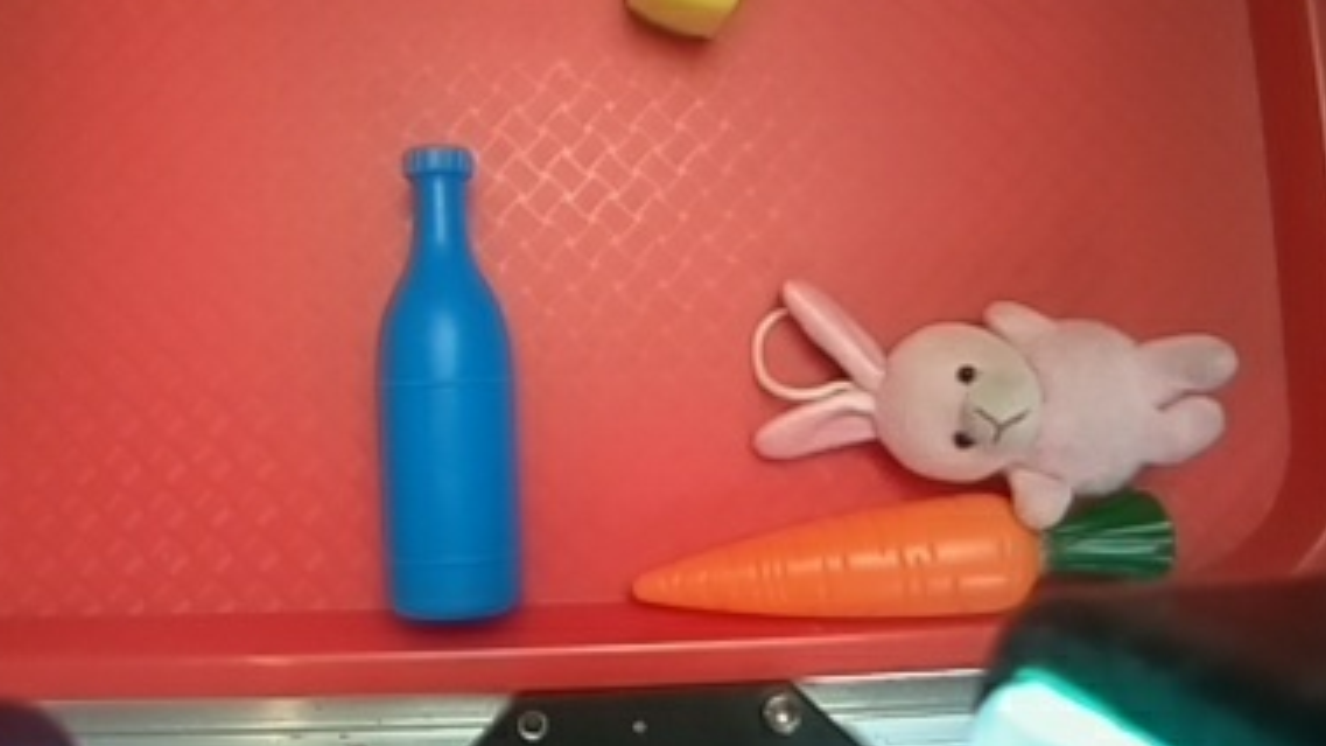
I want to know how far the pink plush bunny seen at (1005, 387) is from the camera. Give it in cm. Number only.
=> 28
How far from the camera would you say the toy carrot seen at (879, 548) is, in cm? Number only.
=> 28
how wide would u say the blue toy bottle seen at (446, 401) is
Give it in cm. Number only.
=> 3
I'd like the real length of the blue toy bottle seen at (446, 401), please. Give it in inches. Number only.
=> 5
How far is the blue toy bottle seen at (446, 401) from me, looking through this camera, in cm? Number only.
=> 28
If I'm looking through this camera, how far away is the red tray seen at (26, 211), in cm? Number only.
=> 30
